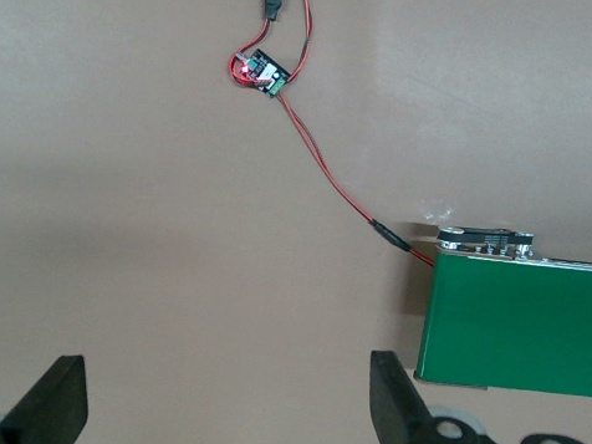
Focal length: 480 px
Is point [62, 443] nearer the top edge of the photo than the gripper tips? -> No.
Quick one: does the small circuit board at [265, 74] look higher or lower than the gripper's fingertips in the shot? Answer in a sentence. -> In the shot, the small circuit board at [265, 74] appears higher than the gripper's fingertips.
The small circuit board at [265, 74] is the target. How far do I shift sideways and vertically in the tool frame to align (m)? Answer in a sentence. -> In gripper coordinates, pointing the fingers straight at the small circuit board at [265, 74] calls for a shift of 0.014 meters to the right and 0.151 meters up.
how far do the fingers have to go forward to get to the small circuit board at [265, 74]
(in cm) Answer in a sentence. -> The forward offset of the small circuit board at [265, 74] from the gripper's fingertips along the tool axis is 40.1 centimeters.
